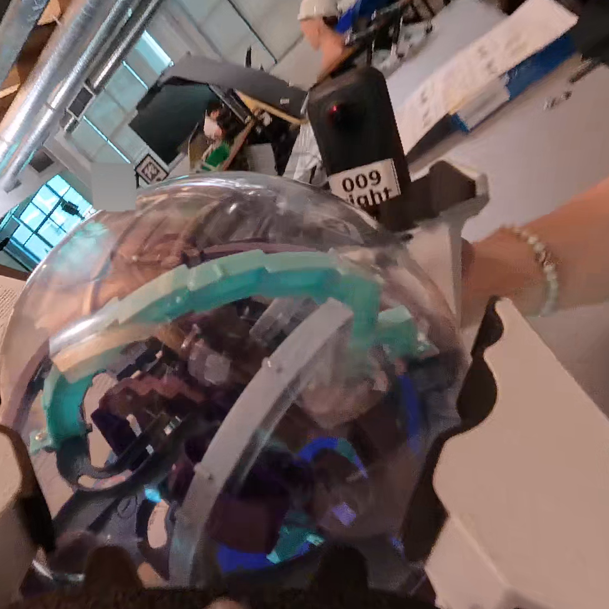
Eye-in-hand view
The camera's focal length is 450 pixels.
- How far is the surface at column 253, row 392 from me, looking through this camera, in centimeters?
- around 11 cm
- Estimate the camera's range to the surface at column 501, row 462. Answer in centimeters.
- around 8 cm
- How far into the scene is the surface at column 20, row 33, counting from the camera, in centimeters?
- around 348 cm
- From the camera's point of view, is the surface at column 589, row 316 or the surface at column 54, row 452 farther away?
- the surface at column 589, row 316
